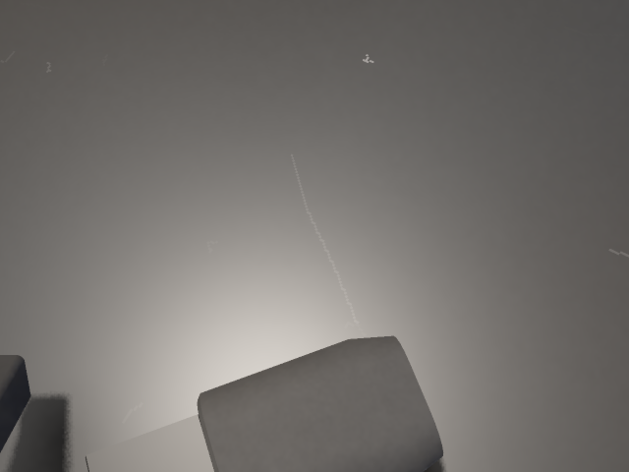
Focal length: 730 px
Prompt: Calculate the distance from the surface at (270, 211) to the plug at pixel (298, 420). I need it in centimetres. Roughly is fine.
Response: roughly 4 cm

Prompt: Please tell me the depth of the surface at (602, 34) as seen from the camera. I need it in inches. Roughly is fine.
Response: About 5 in.

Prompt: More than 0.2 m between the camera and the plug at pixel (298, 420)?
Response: No.

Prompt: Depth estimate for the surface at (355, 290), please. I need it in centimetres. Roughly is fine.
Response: It's roughly 11 cm from the lens.

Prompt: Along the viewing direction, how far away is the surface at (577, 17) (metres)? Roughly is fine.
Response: I'd say 0.13 m.

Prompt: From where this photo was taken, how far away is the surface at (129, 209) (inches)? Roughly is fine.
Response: It's 5 in away.

